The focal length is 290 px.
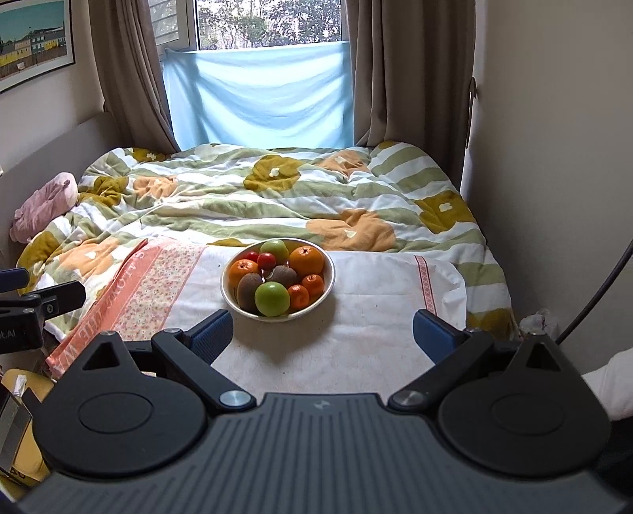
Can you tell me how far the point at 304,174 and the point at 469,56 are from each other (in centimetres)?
103.7

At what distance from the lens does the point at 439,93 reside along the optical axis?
1.27 m

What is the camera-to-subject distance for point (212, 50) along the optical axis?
1.40 m

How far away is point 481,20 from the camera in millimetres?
963

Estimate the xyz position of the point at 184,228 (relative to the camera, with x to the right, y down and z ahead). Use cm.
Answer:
(-50.8, -5.5, 103.1)

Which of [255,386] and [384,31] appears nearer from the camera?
[255,386]

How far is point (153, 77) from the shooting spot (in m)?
1.35

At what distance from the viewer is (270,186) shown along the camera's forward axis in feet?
3.82

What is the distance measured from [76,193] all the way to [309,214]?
43.27 inches

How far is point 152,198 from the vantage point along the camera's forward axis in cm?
115.2

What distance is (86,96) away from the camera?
1.23 metres

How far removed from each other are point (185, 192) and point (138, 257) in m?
0.66

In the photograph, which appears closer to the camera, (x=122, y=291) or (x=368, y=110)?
(x=122, y=291)

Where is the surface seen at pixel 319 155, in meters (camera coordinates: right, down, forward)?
(0.000, -0.446, 1.455)

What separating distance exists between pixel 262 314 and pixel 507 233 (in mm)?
1036

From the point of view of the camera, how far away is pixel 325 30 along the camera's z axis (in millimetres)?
1335

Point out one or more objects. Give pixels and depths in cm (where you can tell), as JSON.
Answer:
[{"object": "cable", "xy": [605, 288]}, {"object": "white bowl", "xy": [330, 281], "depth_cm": 49.6}]

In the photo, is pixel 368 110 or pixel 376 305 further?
pixel 368 110
